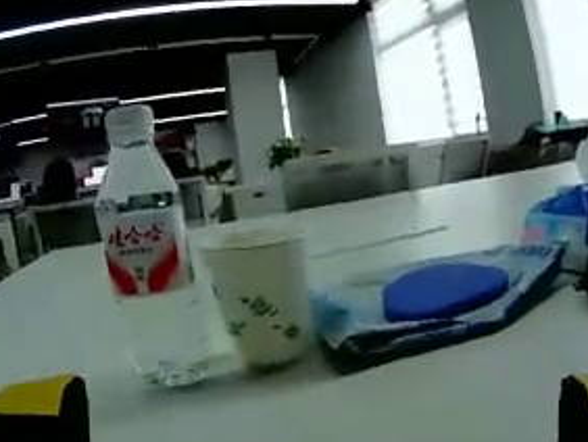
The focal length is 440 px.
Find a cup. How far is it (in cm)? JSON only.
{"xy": [255, 265], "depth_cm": 25.9}
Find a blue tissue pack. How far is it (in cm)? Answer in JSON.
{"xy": [399, 311], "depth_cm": 31.0}
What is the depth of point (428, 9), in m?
4.120
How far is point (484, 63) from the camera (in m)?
3.472
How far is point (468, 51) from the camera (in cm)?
367.9
